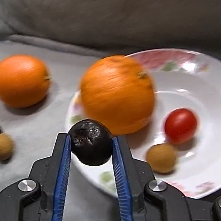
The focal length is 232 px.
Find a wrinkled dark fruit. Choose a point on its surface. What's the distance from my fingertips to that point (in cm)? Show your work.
Where the fingertips would meet: pixel (90, 146), depth ~ 12.9 cm
Wrinkled dark fruit: pixel (90, 142), depth ~ 11.5 cm
Forward = object depth - fingertip depth = 11.5 - 12.9 = -1.4 cm
Right of the fingertips ~ 0.0 cm
Down from the fingertips ~ -0.6 cm
Total distance = sqrt(forward**2 + right**2 + down**2) = sqrt((-1.4)**2 + 0.0**2 + (-0.6)**2) = 1.5 cm
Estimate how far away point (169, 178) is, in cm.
16.3
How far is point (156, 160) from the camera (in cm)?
17.0
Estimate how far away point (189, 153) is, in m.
0.181
